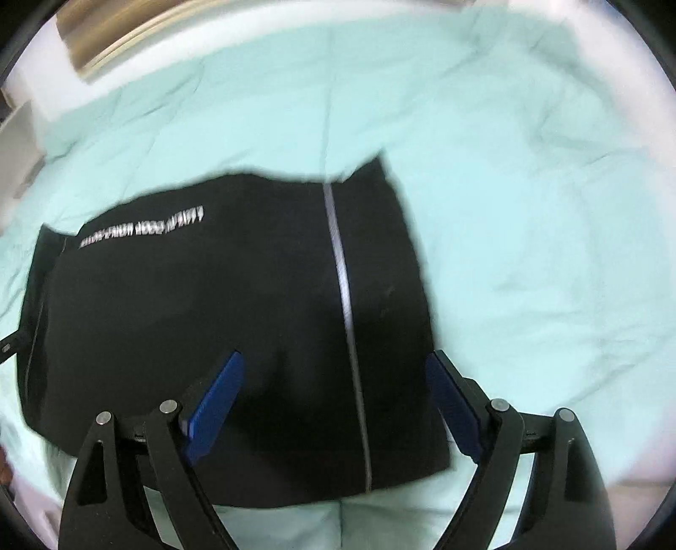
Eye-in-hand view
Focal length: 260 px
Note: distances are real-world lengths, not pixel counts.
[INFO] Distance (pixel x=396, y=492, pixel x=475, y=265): 26 centimetres
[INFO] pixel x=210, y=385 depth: 9 centimetres
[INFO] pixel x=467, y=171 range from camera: 32 centimetres
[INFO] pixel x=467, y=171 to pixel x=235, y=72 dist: 62 centimetres
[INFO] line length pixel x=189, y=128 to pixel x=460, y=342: 62 centimetres
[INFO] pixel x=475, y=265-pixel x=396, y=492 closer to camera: Pixel x=396, y=492
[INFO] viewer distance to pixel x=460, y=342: 24 centimetres
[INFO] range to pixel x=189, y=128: 43 centimetres
